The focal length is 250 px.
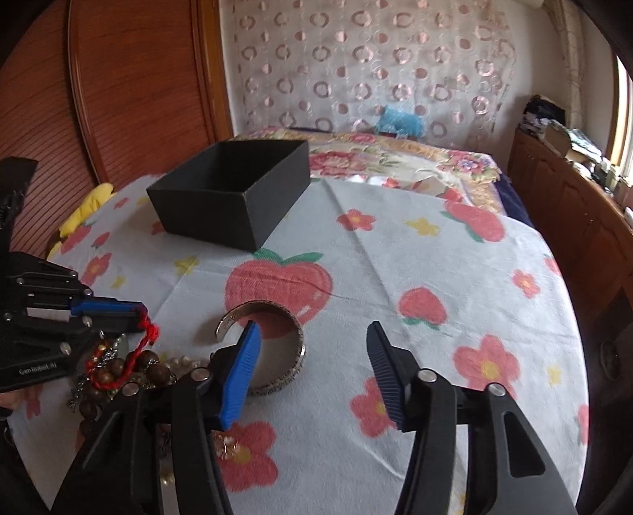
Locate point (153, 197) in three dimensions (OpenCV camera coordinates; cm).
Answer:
(-16.0, -6.1, 20.0)

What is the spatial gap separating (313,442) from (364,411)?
0.031 metres

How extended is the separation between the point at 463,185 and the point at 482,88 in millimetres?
1191

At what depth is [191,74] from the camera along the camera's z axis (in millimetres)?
873

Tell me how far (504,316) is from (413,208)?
0.144 metres

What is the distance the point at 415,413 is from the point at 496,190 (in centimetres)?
113.5

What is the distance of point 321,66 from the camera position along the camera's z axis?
1.516 meters

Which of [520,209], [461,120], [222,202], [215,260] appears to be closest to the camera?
[222,202]

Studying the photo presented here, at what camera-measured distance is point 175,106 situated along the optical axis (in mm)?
867

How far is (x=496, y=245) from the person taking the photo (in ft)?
0.653

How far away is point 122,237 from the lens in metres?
0.239

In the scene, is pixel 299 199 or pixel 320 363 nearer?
pixel 320 363

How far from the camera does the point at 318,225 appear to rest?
0.226 metres

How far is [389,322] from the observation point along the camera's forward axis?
0.493ft

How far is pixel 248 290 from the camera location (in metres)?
0.174

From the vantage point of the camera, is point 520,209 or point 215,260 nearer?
point 215,260

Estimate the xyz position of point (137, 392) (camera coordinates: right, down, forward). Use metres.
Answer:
(-0.060, 0.045, 0.057)

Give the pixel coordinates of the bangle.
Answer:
(271,348)
